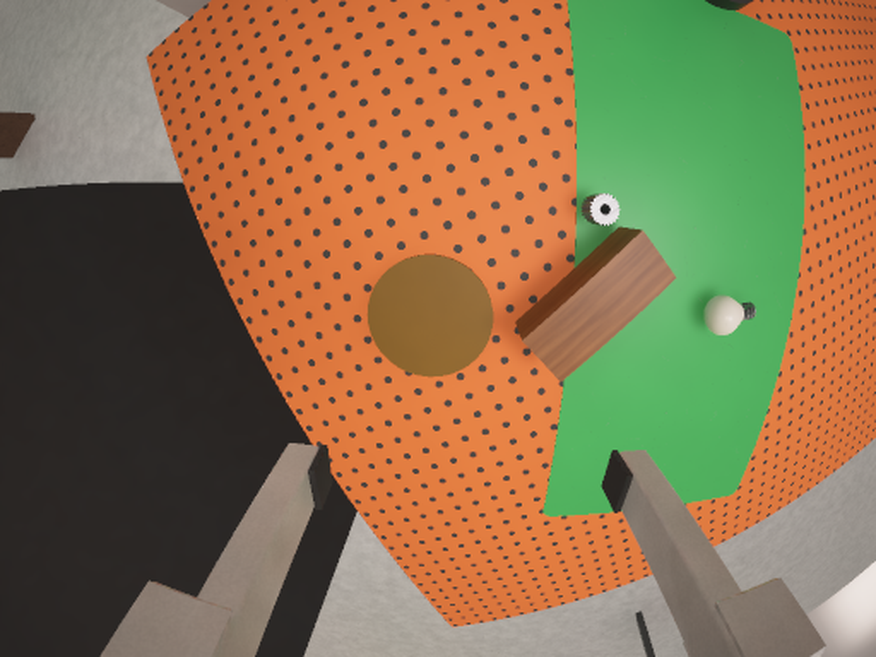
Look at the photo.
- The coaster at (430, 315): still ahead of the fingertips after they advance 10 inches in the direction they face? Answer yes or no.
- No.
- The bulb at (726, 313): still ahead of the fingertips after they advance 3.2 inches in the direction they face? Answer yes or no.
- Yes.
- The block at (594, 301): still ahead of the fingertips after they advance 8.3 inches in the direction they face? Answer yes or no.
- No.
